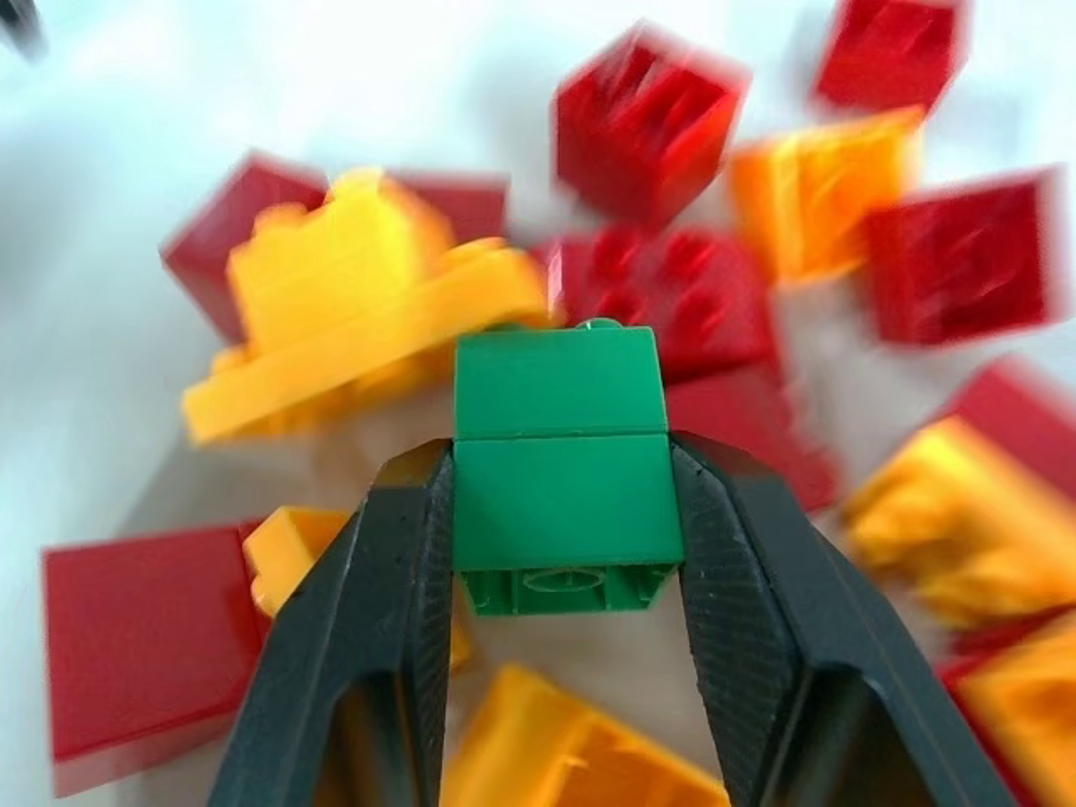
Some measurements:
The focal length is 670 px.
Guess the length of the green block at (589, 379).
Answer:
3.0 cm.
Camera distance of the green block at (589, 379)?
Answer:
9.6 cm.
